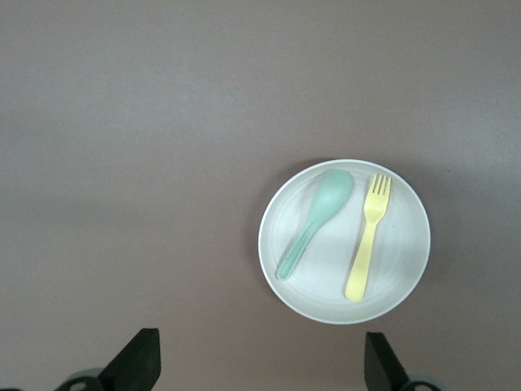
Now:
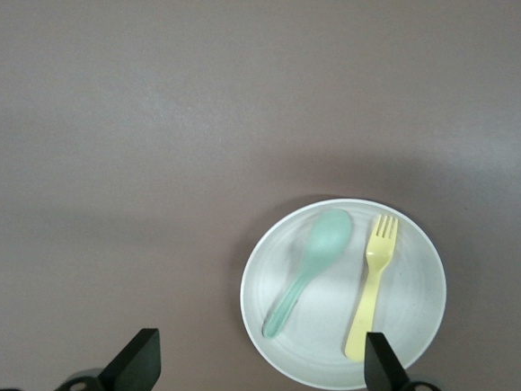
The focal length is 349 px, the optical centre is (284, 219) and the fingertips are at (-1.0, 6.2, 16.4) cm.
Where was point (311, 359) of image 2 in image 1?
[317, 300]
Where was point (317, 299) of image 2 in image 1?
[322, 247]
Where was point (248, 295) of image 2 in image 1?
[264, 243]
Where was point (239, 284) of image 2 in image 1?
[257, 234]
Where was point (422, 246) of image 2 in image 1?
[411, 202]
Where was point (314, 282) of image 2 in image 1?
[320, 232]
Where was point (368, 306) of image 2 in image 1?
[365, 254]
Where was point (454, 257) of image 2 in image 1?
[439, 213]
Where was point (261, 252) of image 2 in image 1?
[276, 206]
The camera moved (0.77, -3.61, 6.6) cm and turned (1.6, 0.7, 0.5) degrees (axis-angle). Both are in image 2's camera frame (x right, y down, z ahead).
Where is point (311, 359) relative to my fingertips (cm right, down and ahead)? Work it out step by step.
Same point in image 1: (317, 300)
Lens distortion: small
Corrected for the turn = (317, 300) rotated by (-1.6, -0.7, -0.5) degrees = (314, 310)
Disparity in y = 310 - 359 = -49 px
Pixels from centre = 310 - 219 = 91 px
Depth = (focal length · move down - pixels from centre · move ahead) / disparity = (349 · (-3.61) - 91 · 6.6) / (-49) = (-1259.89 - 600.6) / (-49) = -1860.49 / (-49) = 38.0 cm
Right of the camera ≈ 2.9 cm
Down from the camera ≈ 15.4 cm
From the fingertips = (right, down, depth) - fingertips = (2.9, 15.4, 38.0) - (-1.0, 6.2, 16.4) = (3.9, 9.2, 21.6) cm
Between the fingers? no
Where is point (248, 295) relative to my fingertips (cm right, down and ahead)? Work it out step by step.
Same point in image 1: (264, 243)
Lens distortion: small
Corrected for the turn = (264, 243) rotated by (-1.6, -0.7, -0.5) degrees = (260, 253)
Disparity in y = 253 - 295 = -42 px
Pixels from centre = 253 - 219 = 34 px
Depth = (focal length · move down - pixels from centre · move ahead) / disparity = (349 · (-3.61) - 34 · 6.6) / (-42) = (-1259.89 - 224.4) / (-42) = -1484.29 / (-42) = 35.3 cm
Right of the camera = (x - centre x) · depth / focal length = (248 - 284) · 35.3 / 349 = -3.6 cm
Down from the camera = (y - centre y) · depth / focal length = (295 - 219) · 35.3 / 349 = 7.7 cm
From the fingertips = (right, down, depth) - fingertips = (-3.6, 7.7, 35.3) - (-1.0, 6.2, 16.4) = (-2.6, 1.5, 18.9) cm
Between the fingers? no
